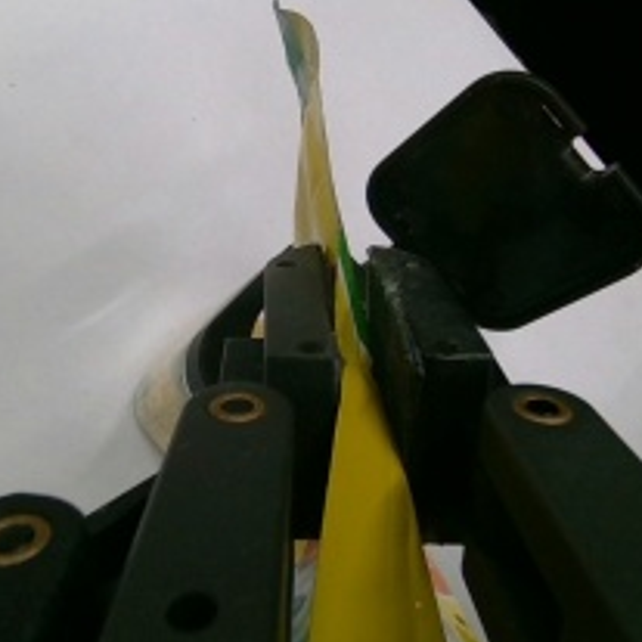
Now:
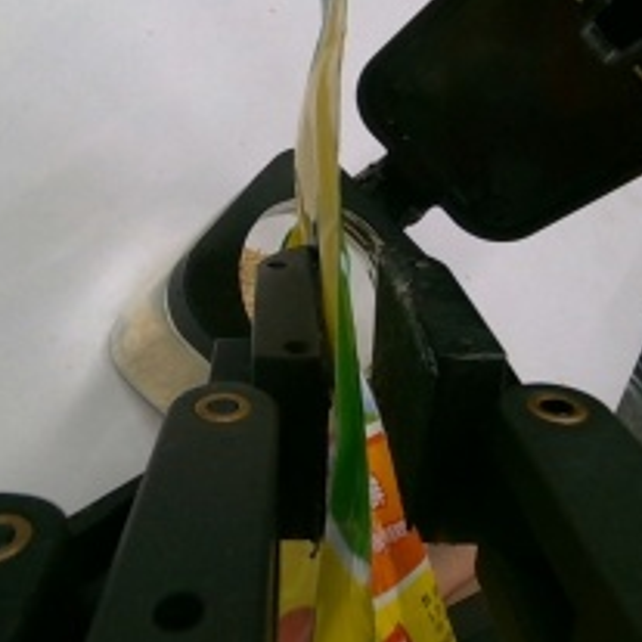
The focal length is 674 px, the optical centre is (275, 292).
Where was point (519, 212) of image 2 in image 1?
[514, 304]
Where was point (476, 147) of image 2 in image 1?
[471, 245]
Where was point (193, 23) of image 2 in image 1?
[234, 111]
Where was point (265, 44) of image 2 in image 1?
[298, 131]
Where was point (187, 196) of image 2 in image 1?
[216, 268]
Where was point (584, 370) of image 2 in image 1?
hidden
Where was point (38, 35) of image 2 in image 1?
[94, 120]
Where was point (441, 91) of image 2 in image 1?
[441, 194]
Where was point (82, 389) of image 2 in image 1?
[107, 440]
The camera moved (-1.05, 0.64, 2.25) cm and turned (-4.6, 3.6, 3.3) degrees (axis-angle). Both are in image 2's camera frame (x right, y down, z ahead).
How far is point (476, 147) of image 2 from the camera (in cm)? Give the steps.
Match in image 1: (471, 245)
Lens distortion: small
Corrected for the turn = (471, 245) rotated by (4.6, -3.6, -3.3) degrees = (423, 181)
Shift in x = 423 - 476 = -53 px
Pixels from centre = 423 - 275 = 148 px
Depth = (focal length * move right - pixels from centre * move ahead) / shift = (674 * (-1.05) - 148 * 2.25) / (-53) = (-707.7 - 333) / (-53) = -1040.7 / (-53) = 19.6 cm
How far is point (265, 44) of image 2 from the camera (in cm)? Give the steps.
Match in image 1: (298, 131)
Lens distortion: small
Corrected for the turn = (298, 131) rotated by (4.6, -3.6, -3.3) degrees = (245, 73)
Shift in y = 73 - 44 = 29 px
Pixels from centre = 73 - 292 = -219 px
Depth = (focal length * move down - pixels from centre * move ahead) / shift = (674 * 0.64 - (-219) * 2.25) / 29 = (431.36 - (-492.75)) / 29 = 924.11 / 29 = 31.9 cm
